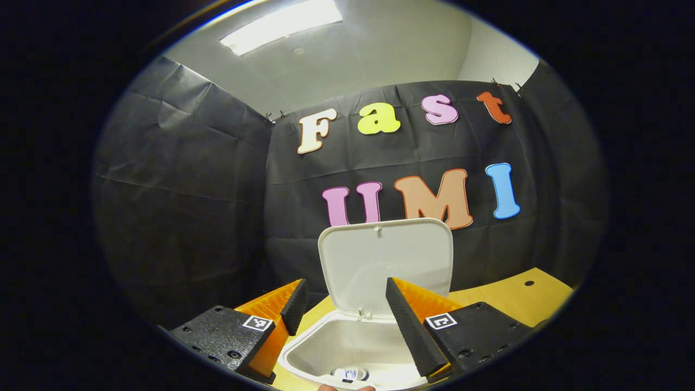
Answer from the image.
- pixel (483, 138) or pixel (284, 272) nearer camera: Pixel (483, 138).
- 3D dist pixel (217, 174) to pixel (481, 191): 1192 millimetres.
- pixel (217, 174) depth estimate: 608 millimetres.
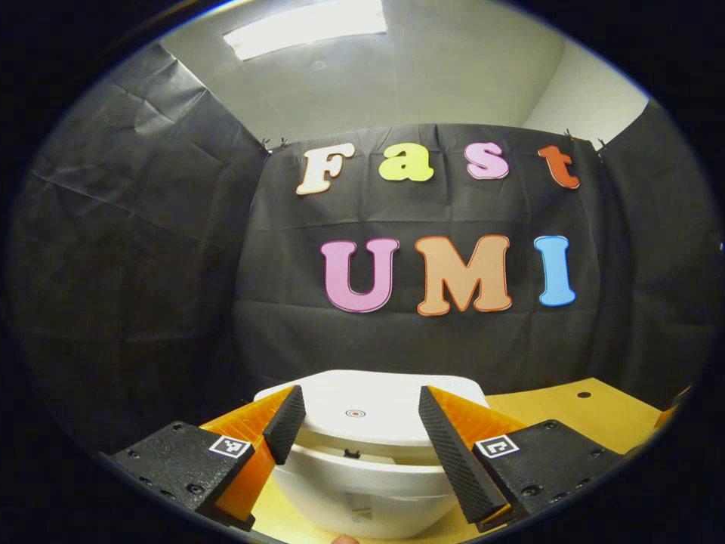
- pixel (257, 227) or pixel (355, 322) nearer camera: Pixel (355, 322).
- 3D dist pixel (257, 227) to pixel (355, 322): 637 millimetres.
- pixel (174, 238) depth estimate: 588 millimetres.
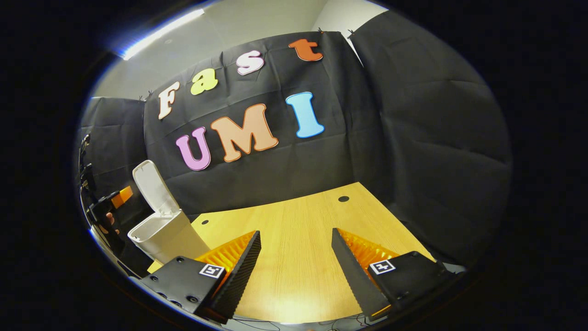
- pixel (198, 191) or pixel (263, 276) nearer camera: Pixel (263, 276).
- 3D dist pixel (198, 191) to pixel (258, 198): 471 millimetres.
- pixel (256, 148) depth estimate: 870 millimetres.
